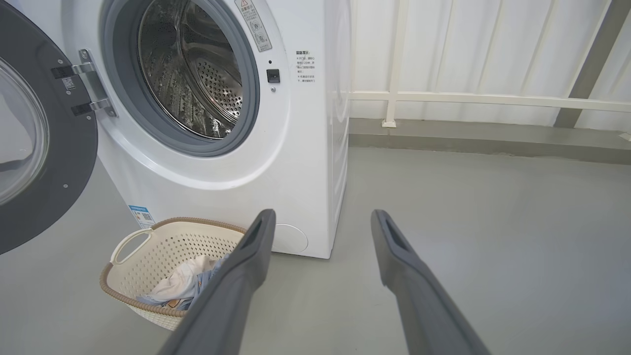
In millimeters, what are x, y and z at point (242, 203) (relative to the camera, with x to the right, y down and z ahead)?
(-163, 63, 568)

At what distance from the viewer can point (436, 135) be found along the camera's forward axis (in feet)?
3.729

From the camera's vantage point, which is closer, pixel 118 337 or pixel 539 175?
pixel 118 337

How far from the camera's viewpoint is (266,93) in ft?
1.418

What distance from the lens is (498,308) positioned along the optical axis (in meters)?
0.501

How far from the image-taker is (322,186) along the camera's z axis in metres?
0.490

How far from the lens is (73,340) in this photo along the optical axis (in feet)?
1.606

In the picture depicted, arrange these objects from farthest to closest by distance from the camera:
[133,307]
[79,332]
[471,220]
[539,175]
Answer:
[539,175] > [471,220] > [79,332] > [133,307]

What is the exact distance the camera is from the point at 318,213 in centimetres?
53.1

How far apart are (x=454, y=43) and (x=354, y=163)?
0.666 m

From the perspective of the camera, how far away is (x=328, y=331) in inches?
19.16

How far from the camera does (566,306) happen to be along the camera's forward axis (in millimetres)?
490

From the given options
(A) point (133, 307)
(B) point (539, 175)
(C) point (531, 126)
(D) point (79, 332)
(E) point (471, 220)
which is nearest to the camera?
(A) point (133, 307)

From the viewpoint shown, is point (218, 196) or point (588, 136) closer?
point (218, 196)

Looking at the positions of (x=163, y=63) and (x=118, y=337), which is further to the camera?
(x=163, y=63)

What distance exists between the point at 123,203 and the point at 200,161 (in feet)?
1.902

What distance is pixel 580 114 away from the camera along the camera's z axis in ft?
3.546

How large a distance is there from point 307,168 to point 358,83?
0.870m

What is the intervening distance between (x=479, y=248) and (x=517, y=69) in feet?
2.799

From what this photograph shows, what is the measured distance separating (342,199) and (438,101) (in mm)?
697

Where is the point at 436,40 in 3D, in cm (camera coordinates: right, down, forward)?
(52.7, -58.2, 104.2)

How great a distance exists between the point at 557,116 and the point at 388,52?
0.867 metres

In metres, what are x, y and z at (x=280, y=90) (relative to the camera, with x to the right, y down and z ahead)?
(-0.057, -0.147, 0.422)
